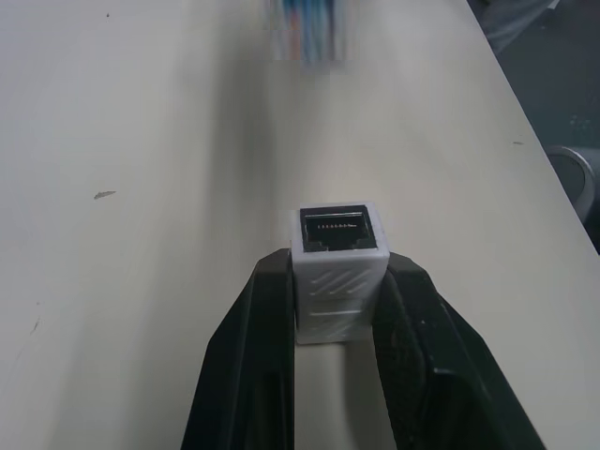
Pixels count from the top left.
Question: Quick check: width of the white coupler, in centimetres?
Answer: 2.0 centimetres.

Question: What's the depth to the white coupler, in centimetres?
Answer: 7.8 centimetres.

